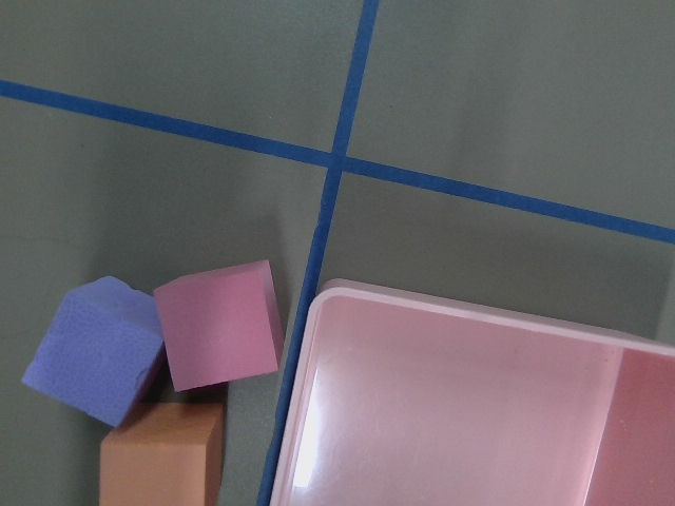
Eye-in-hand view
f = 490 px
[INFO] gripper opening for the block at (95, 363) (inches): 2.4
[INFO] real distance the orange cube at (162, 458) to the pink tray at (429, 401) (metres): 0.179
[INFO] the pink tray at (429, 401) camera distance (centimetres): 34.5
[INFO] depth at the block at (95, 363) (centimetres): 27.3
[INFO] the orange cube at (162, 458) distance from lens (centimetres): 27.5
